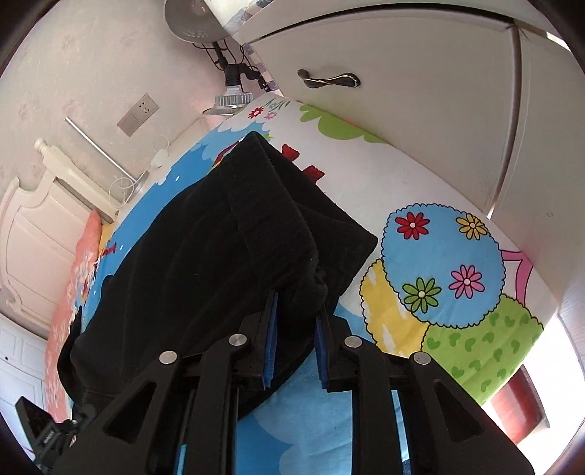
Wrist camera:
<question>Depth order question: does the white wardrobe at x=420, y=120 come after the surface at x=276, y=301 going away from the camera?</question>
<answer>Yes</answer>
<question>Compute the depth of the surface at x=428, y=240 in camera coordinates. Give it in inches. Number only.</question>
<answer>5.2</answer>
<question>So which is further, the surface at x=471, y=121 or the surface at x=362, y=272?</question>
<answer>surface at x=362, y=272</answer>
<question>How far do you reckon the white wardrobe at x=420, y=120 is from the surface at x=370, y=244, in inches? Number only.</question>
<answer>4.0</answer>
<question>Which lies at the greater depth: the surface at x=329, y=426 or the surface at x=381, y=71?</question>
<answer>surface at x=381, y=71</answer>
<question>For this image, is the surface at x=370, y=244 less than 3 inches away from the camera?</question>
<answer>No</answer>
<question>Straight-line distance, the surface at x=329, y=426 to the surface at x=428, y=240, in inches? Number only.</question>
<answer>5.4</answer>
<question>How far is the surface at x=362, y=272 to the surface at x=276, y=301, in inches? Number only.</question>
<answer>2.7</answer>
